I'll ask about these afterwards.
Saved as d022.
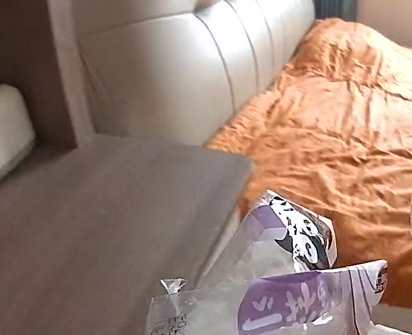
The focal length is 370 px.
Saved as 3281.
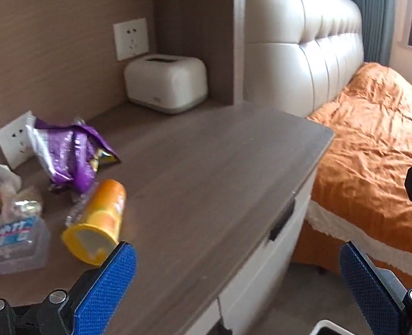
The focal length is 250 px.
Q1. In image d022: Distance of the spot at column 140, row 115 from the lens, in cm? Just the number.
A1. 65.2

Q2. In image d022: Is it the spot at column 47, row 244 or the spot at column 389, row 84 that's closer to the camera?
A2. spot at column 47, row 244

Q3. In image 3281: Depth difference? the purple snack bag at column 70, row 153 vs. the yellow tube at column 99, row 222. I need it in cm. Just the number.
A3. 7.4

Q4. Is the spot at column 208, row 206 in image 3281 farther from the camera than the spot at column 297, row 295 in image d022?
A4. yes

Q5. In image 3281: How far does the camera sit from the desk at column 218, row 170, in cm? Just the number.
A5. 33.2

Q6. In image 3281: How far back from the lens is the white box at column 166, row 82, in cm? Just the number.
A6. 43.1

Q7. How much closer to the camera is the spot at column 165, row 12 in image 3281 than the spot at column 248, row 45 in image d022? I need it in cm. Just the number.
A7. 48.9

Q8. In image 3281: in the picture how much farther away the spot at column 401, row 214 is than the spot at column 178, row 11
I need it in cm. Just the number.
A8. 10.6

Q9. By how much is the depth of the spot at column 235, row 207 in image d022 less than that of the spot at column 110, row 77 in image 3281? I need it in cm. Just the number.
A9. 17.4

